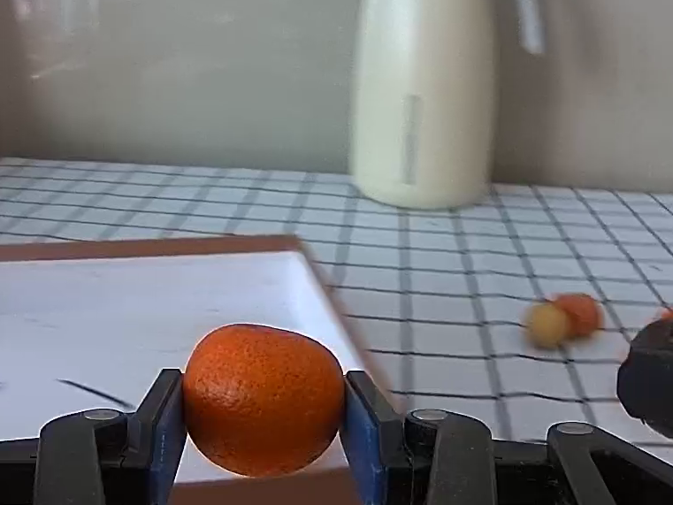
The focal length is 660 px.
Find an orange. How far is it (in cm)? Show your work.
Location: (263, 392)
Edge pixels: (263, 326), (263, 476)
Apparent span = 476 - 326 = 150 px
Physical span ~ 3.2 cm
Depth = focal length * physical span / apparent span = 660 * 3.2 / 150 = 14.1 cm
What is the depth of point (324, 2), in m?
0.692
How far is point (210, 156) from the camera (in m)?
0.771
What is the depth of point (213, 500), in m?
0.201
